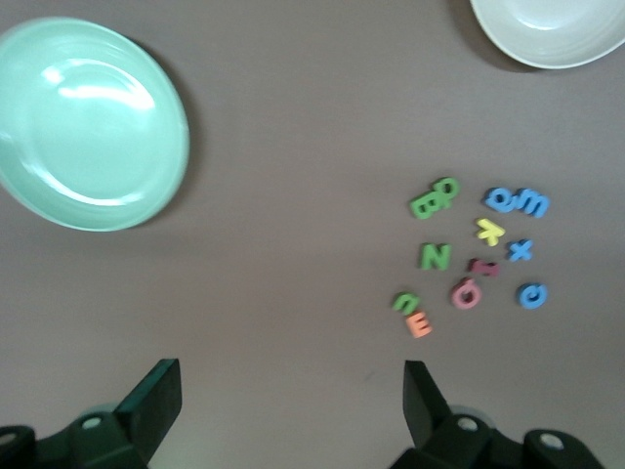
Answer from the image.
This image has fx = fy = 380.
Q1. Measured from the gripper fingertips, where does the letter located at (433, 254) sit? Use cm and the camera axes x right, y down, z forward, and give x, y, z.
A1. (14.7, -4.4, 27.7)

